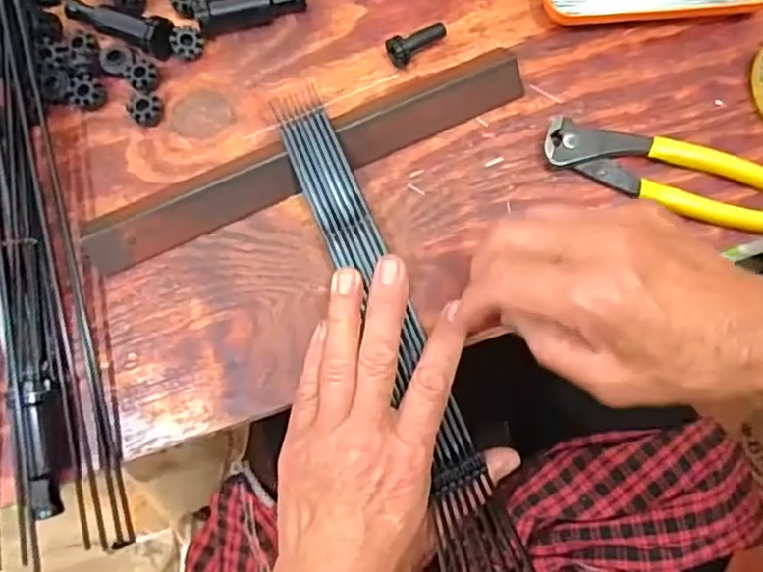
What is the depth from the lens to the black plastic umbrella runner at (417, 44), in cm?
40.0
